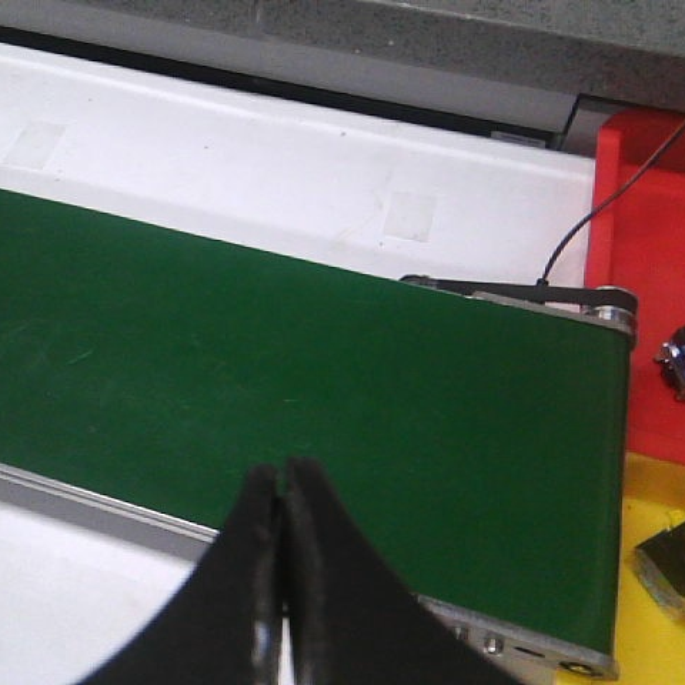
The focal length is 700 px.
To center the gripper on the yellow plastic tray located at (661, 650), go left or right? Right
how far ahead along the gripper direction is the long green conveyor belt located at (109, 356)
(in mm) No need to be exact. 215 mm
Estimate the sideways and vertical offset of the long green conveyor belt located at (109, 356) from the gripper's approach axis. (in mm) 84 mm to the left, 61 mm down
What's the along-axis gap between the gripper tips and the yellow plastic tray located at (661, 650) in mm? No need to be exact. 150 mm
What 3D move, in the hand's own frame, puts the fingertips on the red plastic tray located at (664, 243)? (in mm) 243 mm to the right, 36 mm down, 334 mm forward
